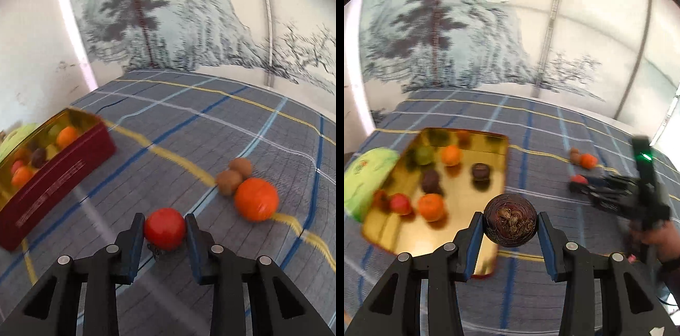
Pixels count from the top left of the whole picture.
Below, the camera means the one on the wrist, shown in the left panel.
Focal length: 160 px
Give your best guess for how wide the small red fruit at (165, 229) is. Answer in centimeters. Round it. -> 3 cm
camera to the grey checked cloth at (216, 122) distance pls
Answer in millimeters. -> 232 mm
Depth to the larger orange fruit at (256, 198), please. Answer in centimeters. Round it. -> 11 cm
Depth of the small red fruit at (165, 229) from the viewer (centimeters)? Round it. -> 10 cm
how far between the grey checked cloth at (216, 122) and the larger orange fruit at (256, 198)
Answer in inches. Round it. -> 6 in
